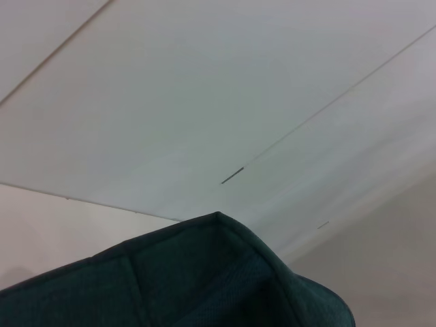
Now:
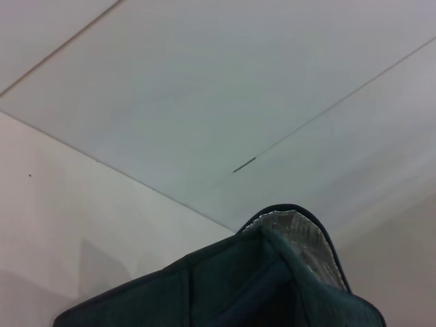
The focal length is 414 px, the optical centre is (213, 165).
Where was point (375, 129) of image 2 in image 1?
[372, 123]
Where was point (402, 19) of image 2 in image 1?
[394, 17]
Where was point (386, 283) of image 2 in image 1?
[395, 259]
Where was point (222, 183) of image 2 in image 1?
[211, 194]
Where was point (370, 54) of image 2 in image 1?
[361, 56]
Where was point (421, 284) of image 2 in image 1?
[430, 259]
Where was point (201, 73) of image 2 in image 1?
[169, 103]
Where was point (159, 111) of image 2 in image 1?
[127, 144]
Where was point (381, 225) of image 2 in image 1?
[388, 201]
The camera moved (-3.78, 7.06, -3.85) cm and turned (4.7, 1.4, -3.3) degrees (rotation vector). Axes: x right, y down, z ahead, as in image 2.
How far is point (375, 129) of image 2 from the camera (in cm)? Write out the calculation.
Same point in image 1: (372, 123)
Lens distortion: small
With the camera's turn undone = (372, 123) rotated by (-4.7, -1.4, 3.3) degrees = (361, 166)
Shift in y = 166 − 129 = 37 px
Pixels from centre = 166 − 165 = 1 px
Depth = (focal length × move down − pixels from centre × move ahead) / shift = (414 × 7.06 − 1 × (-3.85)) / 37 = (2922.84 − (-3.85)) / 37 = 2926.69 / 37 = 79.1 cm
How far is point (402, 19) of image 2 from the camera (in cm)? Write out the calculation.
Same point in image 1: (394, 17)
Lens distortion: small
With the camera's turn undone = (394, 17) rotated by (-4.7, -1.4, 3.3) degrees = (385, 65)
Shift in y = 65 − 19 = 46 px
Pixels from centre = 65 − 165 = -100 px
Depth = (focal length × move down − pixels from centre × move ahead) / shift = (414 × 7.06 − (-100) × (-3.85)) / 46 = (2922.84 − 385) / 46 = 2537.84 / 46 = 55.2 cm
